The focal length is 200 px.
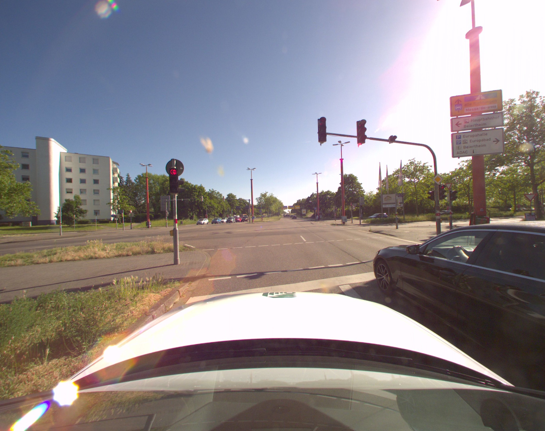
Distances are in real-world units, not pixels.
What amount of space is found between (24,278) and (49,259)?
3.01 metres

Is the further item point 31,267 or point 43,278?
point 31,267

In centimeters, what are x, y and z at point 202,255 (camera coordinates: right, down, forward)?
(-303, 167, 839)

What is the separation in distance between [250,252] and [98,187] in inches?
2649

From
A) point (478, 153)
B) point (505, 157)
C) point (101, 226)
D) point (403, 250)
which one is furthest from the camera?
point (101, 226)

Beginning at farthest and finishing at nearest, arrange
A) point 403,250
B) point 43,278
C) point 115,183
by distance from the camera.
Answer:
1. point 115,183
2. point 43,278
3. point 403,250

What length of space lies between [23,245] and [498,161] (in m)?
45.3

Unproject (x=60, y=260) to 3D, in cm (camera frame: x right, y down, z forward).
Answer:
(-865, 183, 816)

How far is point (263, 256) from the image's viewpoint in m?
8.00

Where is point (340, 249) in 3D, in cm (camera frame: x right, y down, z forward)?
(295, 157, 933)

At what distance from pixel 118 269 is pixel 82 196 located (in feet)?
219

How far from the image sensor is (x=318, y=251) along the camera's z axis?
8854 millimetres

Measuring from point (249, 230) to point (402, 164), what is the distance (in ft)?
92.4

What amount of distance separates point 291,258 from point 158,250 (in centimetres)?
632

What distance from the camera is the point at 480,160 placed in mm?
27153

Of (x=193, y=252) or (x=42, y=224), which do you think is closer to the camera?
(x=193, y=252)

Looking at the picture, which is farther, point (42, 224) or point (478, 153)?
point (42, 224)

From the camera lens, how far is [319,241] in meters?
12.1

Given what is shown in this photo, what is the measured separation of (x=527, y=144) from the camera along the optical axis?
21692 millimetres

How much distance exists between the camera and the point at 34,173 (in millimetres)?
49685

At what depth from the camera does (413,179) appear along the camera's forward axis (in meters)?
37.4

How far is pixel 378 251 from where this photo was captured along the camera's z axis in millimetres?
4184

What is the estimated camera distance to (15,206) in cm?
3290
